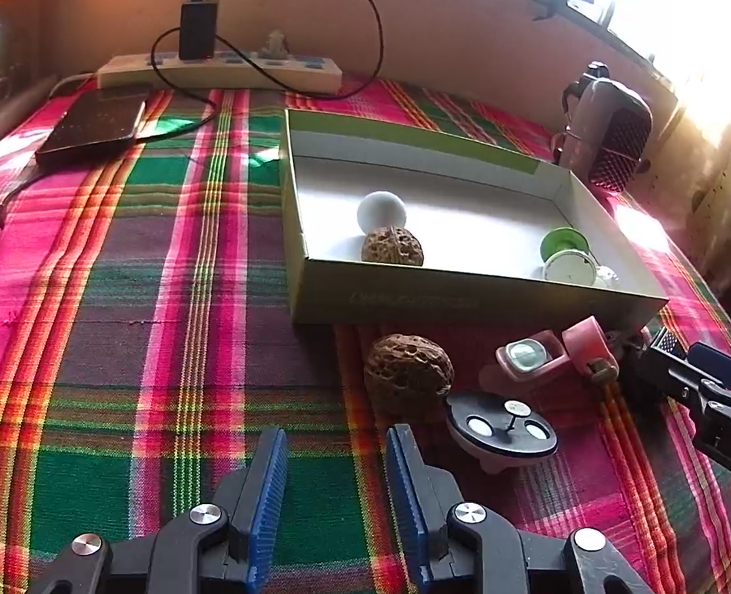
1. Distance, the open cardboard box at <387, 299> to the black disc at <501, 430>? Use a full sentence.
Between the open cardboard box at <387, 299> and the black disc at <501, 430>, the distance is 6.7 cm.
2. Estimate how far the dark phone at <94, 130> lies from the power strip at <218, 71> in the physical scene. Use a full sentence.
From the power strip at <218, 71> to the dark phone at <94, 130> it is 16.2 cm.
3. Is the dark phone at <94, 130> at less than 10 cm from the camera?
no
4. Tell me the distance between the camera and the black disc at <501, 430>. Use a full sentence.
The picture puts the black disc at <501, 430> at a depth of 13.0 cm.
5. The power strip at <218, 71> closer than the open cardboard box at <387, 299>?
no
6. distance the spot at <281, 456> and the spot at <427, 329>
Use a full sentence.
As the crow flies, the spot at <281, 456> to the spot at <427, 329> is 9.7 cm.
7. What's the distance between the spot at <4, 450> and the spot at <498, 159>? Use a full sentence.
The estimated distance from the spot at <498, 159> to the spot at <4, 450> is 34.1 cm.
8. How far from the spot at <118, 417> is the spot at <248, 177>? Use a full sentence.
The spot at <248, 177> and the spot at <118, 417> sit about 16.3 cm from each other.
